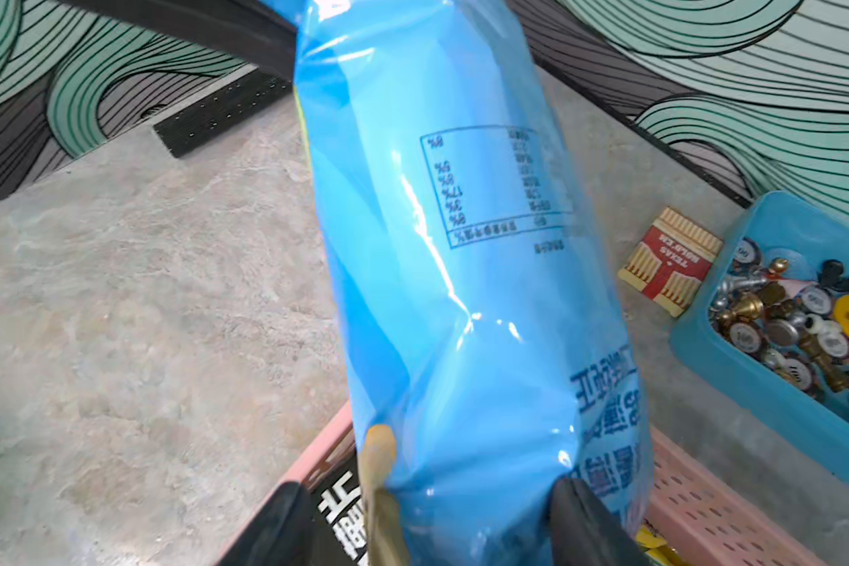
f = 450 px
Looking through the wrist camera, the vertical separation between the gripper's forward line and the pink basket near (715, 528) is 0.232 m down.
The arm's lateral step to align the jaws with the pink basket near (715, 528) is 0.211 m right.
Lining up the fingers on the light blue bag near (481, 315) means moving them 0.011 m right and 0.036 m up.
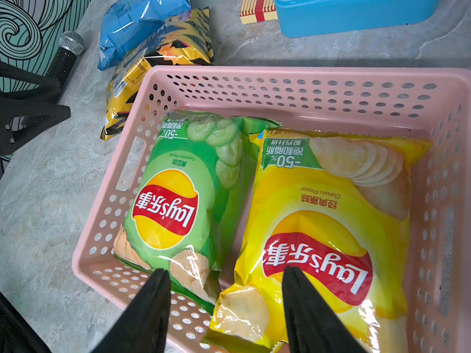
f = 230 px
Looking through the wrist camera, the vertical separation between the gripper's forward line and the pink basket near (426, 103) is 0.028 m up.
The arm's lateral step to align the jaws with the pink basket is 0.182 m right.
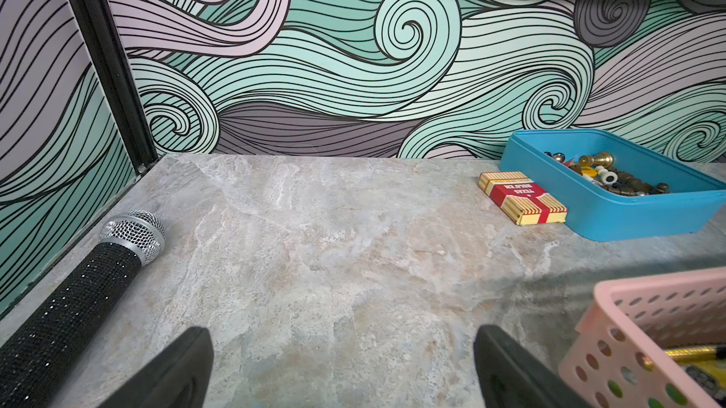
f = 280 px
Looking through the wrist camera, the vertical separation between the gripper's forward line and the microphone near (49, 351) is 0.079 m down.
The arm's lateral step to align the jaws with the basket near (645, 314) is 0.210 m right.
